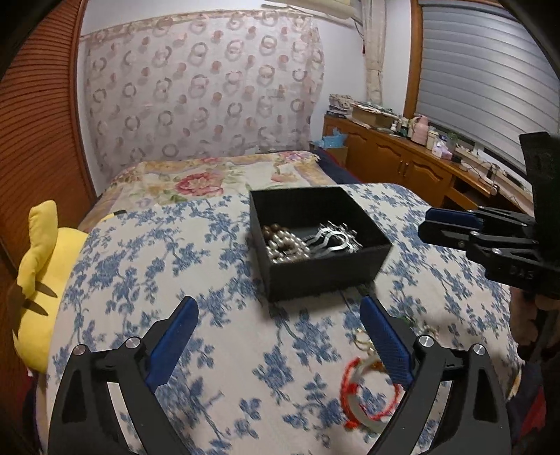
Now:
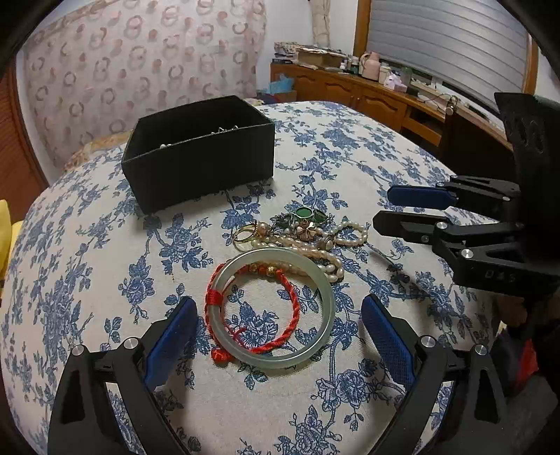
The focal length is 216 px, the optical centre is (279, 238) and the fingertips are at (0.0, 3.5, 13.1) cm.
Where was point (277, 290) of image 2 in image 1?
[385, 378]
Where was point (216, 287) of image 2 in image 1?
[352, 380]
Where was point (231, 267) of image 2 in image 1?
[363, 365]
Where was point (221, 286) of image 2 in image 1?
[355, 379]
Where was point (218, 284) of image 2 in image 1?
[353, 378]
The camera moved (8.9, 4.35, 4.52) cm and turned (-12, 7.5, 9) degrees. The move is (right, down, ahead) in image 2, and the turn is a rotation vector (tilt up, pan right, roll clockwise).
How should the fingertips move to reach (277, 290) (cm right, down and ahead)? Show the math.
Match in image 1: (385, 378)
Lens distortion: too large to triangulate
Depth ≈ 13.0 cm
Right of the camera = (x - centre x) * depth / focal length = (277 - 279) * 13.0 / 216 = -0.1 cm
Down from the camera = (y - centre y) * depth / focal length = (290 - 238) * 13.0 / 216 = 3.1 cm
Offset = (right, down, depth) - fingertips = (-0.1, 3.1, 13.0) - (0.0, 3.5, 13.1) = (-0.1, -0.4, -0.1) cm
Would the fingertips close on that exact spot? yes
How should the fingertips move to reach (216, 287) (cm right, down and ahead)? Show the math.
Match in image 1: (352, 380)
Lens distortion: too large to triangulate
Depth ≈ 11.6 cm
Right of the camera ≈ -3.5 cm
Down from the camera ≈ 2.8 cm
Offset = (right, down, depth) - fingertips = (-3.5, 2.8, 11.6) - (0.0, 3.5, 13.1) = (-3.5, -0.7, -1.5) cm
Would the fingertips close on that exact spot? maybe
